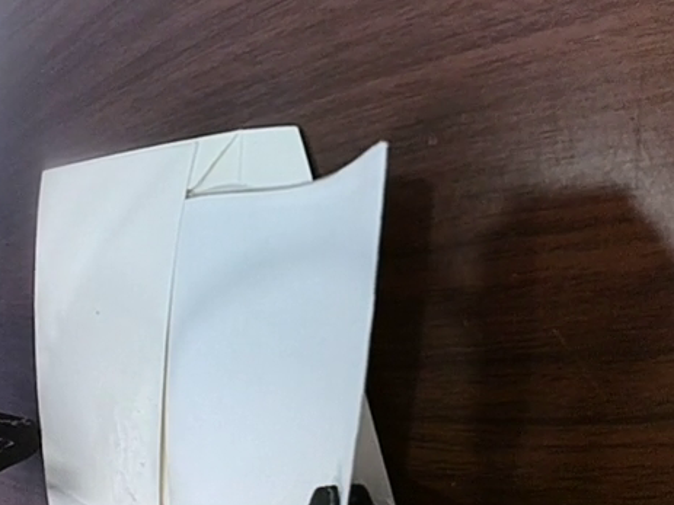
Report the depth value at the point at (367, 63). 10.7 cm or so.
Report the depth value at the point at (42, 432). 17.4 cm or so.
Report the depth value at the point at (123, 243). 14.6 cm or so.
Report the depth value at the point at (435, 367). 9.6 cm or so.
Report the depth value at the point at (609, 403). 7.9 cm or so.
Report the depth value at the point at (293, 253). 11.2 cm or so.
